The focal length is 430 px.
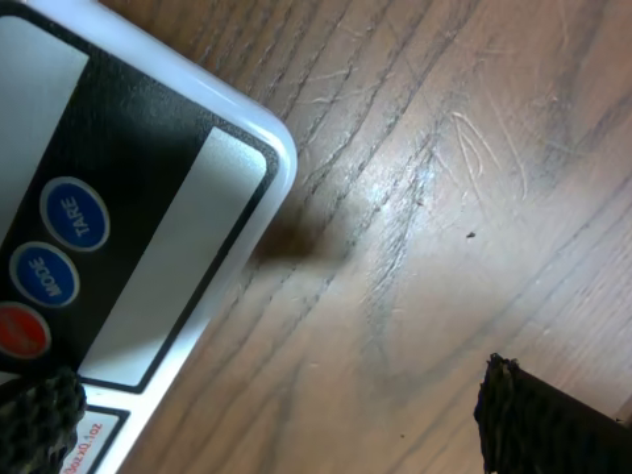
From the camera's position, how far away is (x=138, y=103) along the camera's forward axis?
7.3 cm

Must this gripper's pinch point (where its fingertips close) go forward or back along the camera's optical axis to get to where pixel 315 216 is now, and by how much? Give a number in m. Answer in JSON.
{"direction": "forward", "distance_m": 0.022}

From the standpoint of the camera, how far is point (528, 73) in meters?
0.123

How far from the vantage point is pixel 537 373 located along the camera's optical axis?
0.184 metres

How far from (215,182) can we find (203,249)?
1.5cm

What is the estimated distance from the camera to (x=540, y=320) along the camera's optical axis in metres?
0.170

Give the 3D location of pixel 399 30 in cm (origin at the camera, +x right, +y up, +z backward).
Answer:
(2.0, 5.0, -10.5)

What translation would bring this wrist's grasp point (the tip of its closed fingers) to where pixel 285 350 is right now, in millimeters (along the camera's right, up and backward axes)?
(-1, -1, -37)

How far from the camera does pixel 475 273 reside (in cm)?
14.7

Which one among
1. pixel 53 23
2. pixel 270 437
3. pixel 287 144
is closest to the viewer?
pixel 53 23

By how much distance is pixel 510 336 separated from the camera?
168 millimetres

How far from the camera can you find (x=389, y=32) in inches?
4.09

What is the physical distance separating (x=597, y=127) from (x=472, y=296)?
66mm

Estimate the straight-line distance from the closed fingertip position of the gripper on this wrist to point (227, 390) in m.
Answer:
0.042

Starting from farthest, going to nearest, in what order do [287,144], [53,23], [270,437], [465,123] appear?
[270,437] > [465,123] > [287,144] > [53,23]

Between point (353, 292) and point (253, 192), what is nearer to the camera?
point (253, 192)

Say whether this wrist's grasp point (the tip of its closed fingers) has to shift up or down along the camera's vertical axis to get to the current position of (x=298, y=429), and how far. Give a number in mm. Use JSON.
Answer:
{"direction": "down", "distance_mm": 33}

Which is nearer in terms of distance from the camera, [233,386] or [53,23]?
[53,23]

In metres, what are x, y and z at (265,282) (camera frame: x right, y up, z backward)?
(-0.014, -0.013, -0.119)

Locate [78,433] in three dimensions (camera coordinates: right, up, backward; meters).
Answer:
(-0.057, -0.048, -0.098)

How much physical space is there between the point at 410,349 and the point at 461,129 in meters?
0.075

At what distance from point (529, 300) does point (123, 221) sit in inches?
5.70

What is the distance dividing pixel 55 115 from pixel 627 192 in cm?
17.7

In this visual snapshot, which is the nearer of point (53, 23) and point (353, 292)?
point (53, 23)

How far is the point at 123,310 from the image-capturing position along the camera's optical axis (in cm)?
8.9

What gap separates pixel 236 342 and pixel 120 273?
0.159ft

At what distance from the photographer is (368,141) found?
113 millimetres
